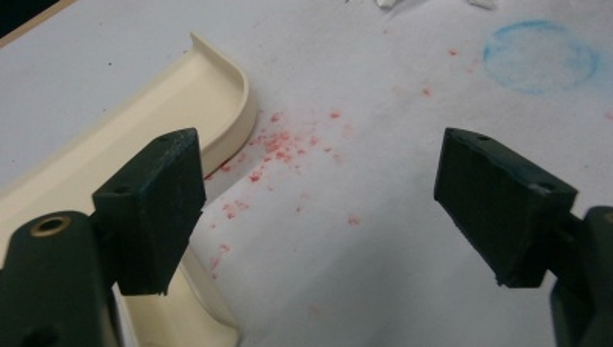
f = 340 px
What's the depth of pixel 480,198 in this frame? about 8.5 cm
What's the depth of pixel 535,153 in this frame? about 13.1 cm
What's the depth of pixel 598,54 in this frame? about 14.7 cm
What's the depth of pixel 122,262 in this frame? about 7.3 cm
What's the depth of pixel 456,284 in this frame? about 11.4 cm
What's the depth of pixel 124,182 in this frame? about 7.3 cm
